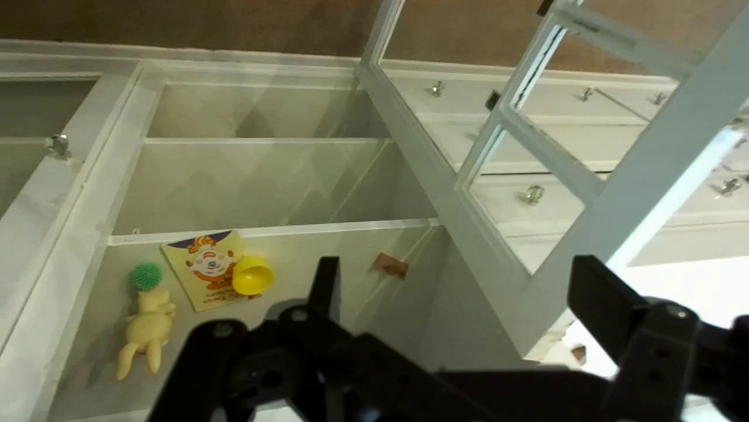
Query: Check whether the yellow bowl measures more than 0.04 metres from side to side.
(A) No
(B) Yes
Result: (B)
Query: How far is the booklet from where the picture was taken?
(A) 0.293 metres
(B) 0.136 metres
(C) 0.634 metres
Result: (C)
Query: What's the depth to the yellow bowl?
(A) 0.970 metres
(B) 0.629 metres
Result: (B)
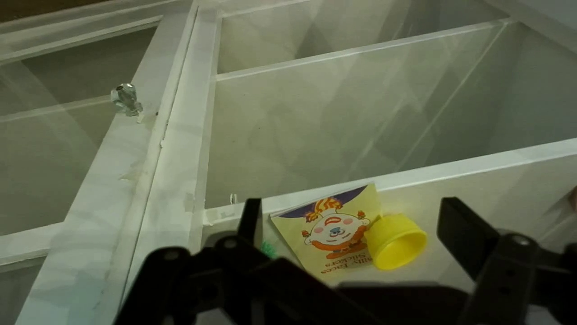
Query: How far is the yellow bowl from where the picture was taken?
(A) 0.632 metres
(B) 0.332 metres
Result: (B)
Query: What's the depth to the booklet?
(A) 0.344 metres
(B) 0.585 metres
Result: (A)
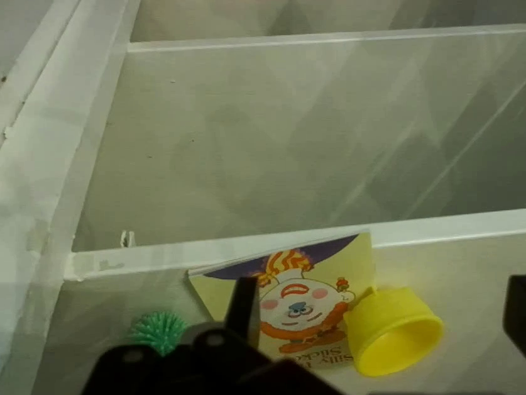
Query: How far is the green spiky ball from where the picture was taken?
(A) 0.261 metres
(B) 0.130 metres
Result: (A)
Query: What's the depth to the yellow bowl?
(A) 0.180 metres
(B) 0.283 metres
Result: (B)
